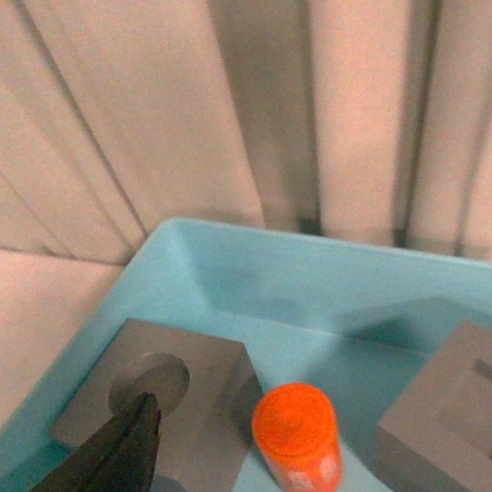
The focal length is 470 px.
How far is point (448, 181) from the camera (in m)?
0.29
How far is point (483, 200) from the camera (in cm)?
28.9
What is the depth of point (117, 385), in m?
0.29
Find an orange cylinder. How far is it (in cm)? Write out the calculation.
Location: (294, 426)
Endpoints: (261, 450), (337, 435)
Span in pixels = √((337 − 261)² + (450 − 435)²) = 77 px
Actual span ≈ 4.1 cm
Distance from the camera = focal length × actual span ÷ span in pixels = 470 × 4.1 ÷ 77 = 25.0 cm
